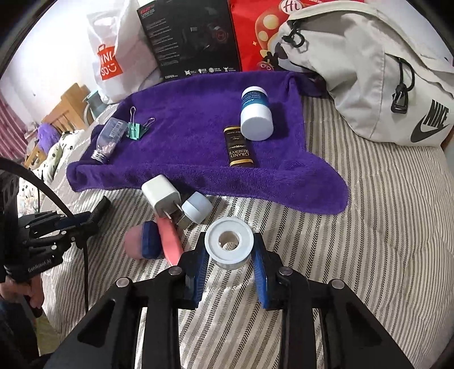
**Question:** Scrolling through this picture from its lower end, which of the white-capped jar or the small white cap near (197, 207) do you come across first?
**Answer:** the small white cap

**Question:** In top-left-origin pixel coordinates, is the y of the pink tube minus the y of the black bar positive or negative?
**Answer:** positive

